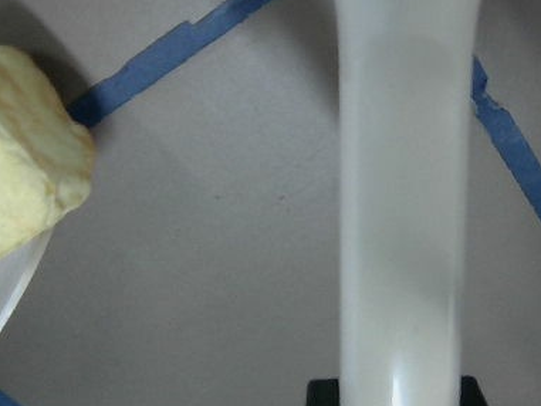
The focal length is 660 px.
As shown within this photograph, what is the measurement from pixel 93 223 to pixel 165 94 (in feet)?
0.200

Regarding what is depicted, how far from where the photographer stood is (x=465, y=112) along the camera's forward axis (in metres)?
0.115

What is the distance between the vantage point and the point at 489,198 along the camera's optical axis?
236mm

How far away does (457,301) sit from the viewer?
12.1 centimetres

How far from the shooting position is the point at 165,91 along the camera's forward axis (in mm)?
222

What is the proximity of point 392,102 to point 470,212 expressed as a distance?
140 mm

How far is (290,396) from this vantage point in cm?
29.7

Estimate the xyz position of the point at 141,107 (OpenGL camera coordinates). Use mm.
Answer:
(-43, 32, -226)

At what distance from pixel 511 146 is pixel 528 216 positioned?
1.24 inches

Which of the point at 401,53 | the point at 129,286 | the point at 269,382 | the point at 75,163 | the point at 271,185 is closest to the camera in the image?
the point at 401,53

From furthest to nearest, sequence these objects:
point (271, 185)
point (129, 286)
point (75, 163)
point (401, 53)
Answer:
point (129, 286) > point (271, 185) > point (75, 163) > point (401, 53)

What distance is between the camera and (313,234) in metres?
0.250

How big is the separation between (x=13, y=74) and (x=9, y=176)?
0.031 metres

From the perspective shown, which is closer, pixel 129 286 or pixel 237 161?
pixel 237 161

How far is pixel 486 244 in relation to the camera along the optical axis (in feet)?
0.812

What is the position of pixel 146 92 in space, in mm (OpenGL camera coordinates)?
(-41, 36, -223)

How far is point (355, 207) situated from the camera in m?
0.121

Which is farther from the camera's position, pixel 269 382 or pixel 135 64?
pixel 269 382

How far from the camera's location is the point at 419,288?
12.0 centimetres

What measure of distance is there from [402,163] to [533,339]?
0.191 meters

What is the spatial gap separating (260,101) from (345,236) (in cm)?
10.6

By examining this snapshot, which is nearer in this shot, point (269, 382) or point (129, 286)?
point (129, 286)

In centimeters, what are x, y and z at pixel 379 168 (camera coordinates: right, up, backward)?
(1.9, 0.6, -11.6)
